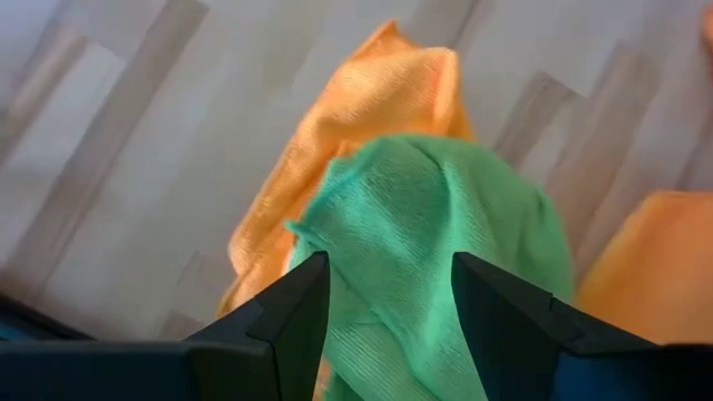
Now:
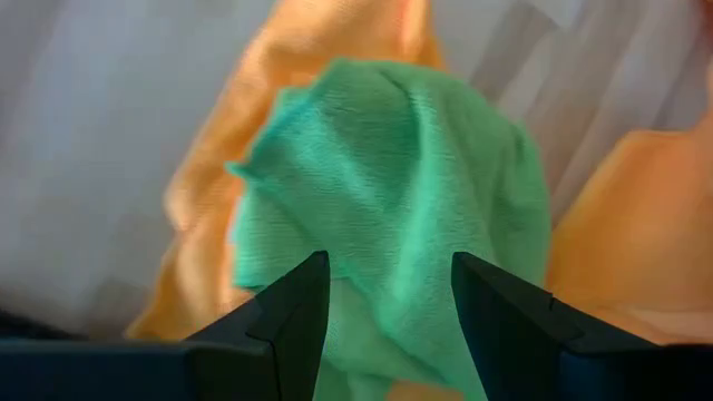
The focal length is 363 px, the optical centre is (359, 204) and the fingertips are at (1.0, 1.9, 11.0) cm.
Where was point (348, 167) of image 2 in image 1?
[385, 226]
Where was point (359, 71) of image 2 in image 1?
[397, 147]
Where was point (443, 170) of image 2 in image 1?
[469, 230]
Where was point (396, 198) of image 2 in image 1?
[427, 253]
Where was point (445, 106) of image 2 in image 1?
[471, 175]
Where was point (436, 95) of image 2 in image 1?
[463, 166]
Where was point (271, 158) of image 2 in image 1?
[321, 218]
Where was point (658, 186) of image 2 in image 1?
[683, 246]
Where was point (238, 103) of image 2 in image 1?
[294, 166]
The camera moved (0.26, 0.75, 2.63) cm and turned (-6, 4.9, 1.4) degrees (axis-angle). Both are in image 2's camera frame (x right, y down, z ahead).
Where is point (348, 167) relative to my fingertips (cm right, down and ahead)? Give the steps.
In image 1: (385, 226)
Lens distortion: small
With the camera's turn undone = (385, 226) rotated by (6, -4.9, -1.4) degrees = (354, 188)
Shift in y = 188 - 167 = 21 px
Pixels from centre = 188 - 204 = -16 px
Depth = (focal length * move down - pixels from centre * move ahead) / shift = (363 * 0.75 - (-16) * 2.63) / 21 = (272.25 - (-42.08)) / 21 = 314.33 / 21 = 15.0 cm
Right of the camera = (x - centre x) * depth / focal length = (348 - 359) * 15.0 / 363 = -0.5 cm
Down from the camera = (y - centre y) * depth / focal length = (167 - 204) * 15.0 / 363 = -1.5 cm
From the fingertips = (right, down, depth) - fingertips = (-0.5, -1.5, 15.0) - (1.0, 1.9, 11.0) = (-1.5, -3.4, 4.0) cm
Between the fingers? no
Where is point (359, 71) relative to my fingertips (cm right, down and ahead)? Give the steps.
In image 1: (397, 147)
Lens distortion: small
With the camera's turn undone = (397, 147) rotated by (6, -4.9, -1.4) degrees = (364, 107)
Shift in y = 107 - 71 = 36 px
Pixels from centre = 107 - 204 = -97 px
Depth = (focal length * move down - pixels from centre * move ahead) / shift = (363 * 0.75 - (-97) * 2.63) / 36 = (272.25 - (-255.11)) / 36 = 527.36 / 36 = 14.6 cm
Right of the camera = (x - centre x) * depth / focal length = (359 - 359) * 14.6 / 363 = 0.0 cm
Down from the camera = (y - centre y) * depth / focal length = (71 - 204) * 14.6 / 363 = -5.3 cm
From the fingertips = (right, down, depth) - fingertips = (0.0, -5.3, 14.6) - (1.0, 1.9, 11.0) = (-1.0, -7.2, 3.6) cm
Between the fingers? no
